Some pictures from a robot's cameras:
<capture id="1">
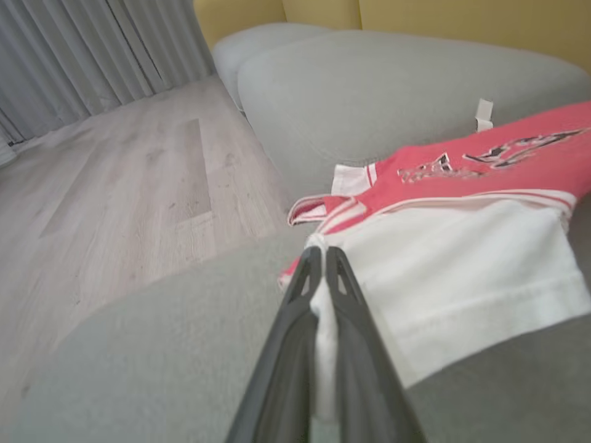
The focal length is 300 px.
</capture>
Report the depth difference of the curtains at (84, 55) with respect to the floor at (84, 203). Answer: The gap is 1.36 metres.
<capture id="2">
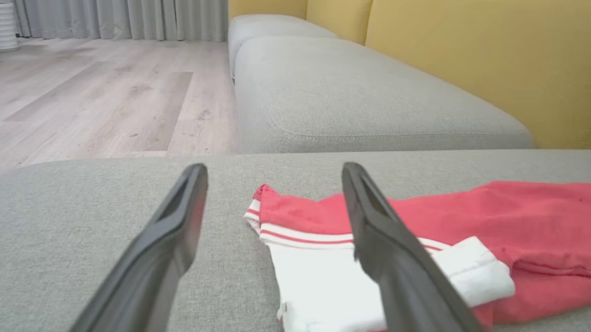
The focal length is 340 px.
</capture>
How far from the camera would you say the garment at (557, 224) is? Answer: That's 0.27 metres.
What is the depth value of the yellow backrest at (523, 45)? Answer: The yellow backrest at (523, 45) sits about 0.77 metres away.
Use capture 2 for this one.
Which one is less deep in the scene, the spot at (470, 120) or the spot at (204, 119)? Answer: The spot at (470, 120) is closest.
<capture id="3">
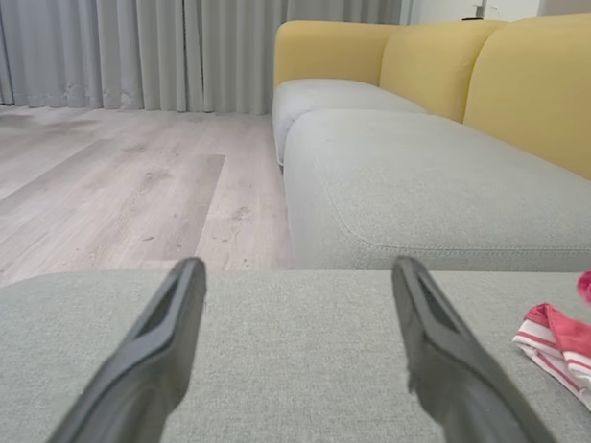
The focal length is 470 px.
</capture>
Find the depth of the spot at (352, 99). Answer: Maybe 1.89 metres.
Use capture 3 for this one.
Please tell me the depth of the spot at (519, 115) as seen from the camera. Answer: Maybe 1.28 metres.
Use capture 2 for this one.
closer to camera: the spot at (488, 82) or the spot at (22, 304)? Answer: The spot at (22, 304), by the look of it.
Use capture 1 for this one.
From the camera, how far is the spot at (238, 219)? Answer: Maybe 1.02 metres.
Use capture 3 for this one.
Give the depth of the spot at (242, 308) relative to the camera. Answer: Close to 0.37 metres.
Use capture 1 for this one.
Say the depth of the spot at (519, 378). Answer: Approximately 0.14 metres.
